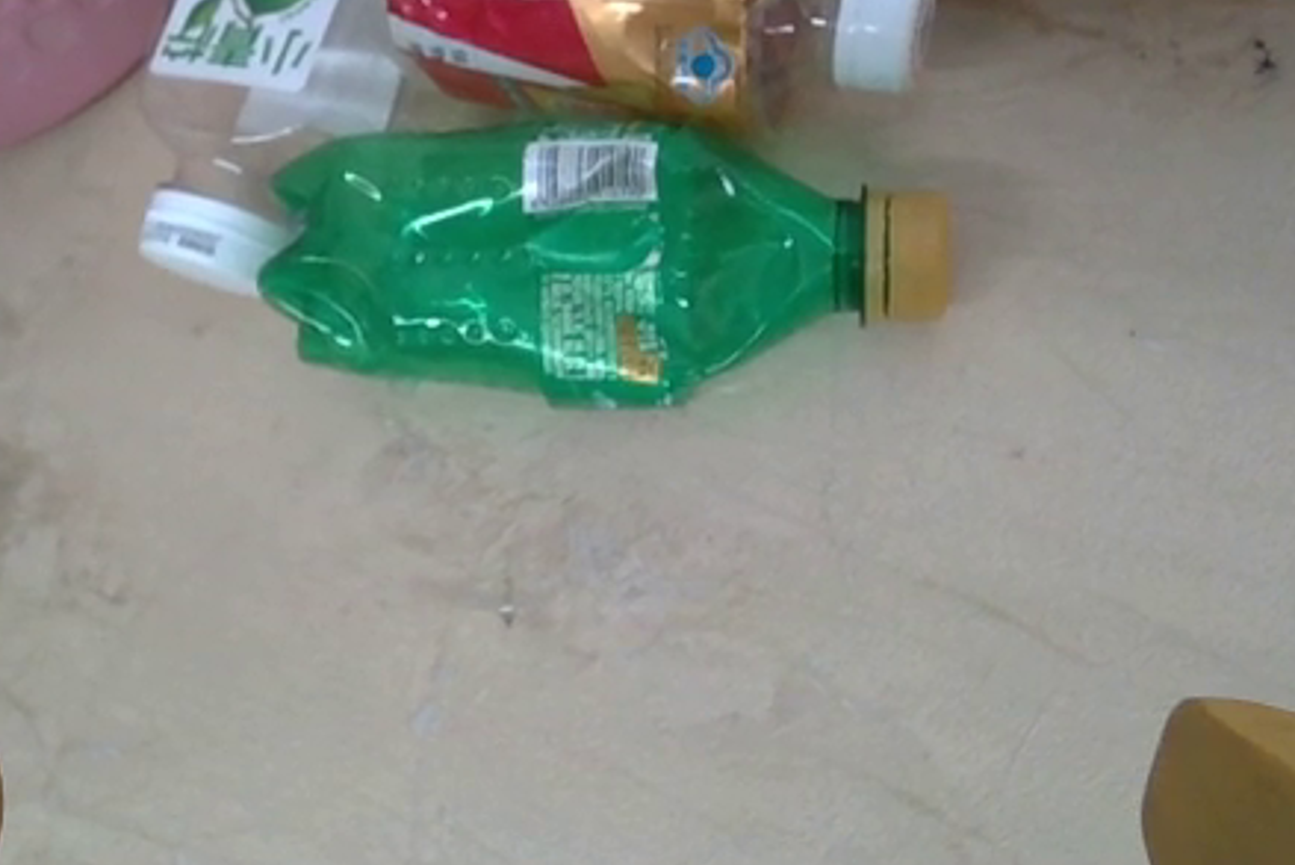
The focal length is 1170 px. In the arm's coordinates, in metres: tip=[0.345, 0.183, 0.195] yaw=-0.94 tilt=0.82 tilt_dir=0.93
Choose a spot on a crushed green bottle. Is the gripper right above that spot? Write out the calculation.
Crushed green bottle: pixel (579, 264)
Going straight down, the gripper lands at: (825, 721)
Gap right in the picture ≈ -0.047 m
Gap up in the picture ≈ 0.102 m
Picture right, in the arm's axes = (cos(yaw), sin(yaw)) = (cos(-0.94), sin(-0.94)) = (0.590, -0.808)
Picture up, in the arm's axes = (-sin(yaw), cos(yaw)) = (0.808, 0.590)
Move = gap right × picture right + gap up × picture up = -0.047 × (0.590, -0.808) + 0.102 × (0.808, 0.590) = (0.055, 0.098) m
New position = tip + move = (0.345, 0.183) + (0.055, 0.098) = (0.400, 0.281) m
Distance to move = √(0.055² + 0.098²) = 0.112 m
Lined up (within 0.02 m)? 0.112 ≥ 0.02, so no
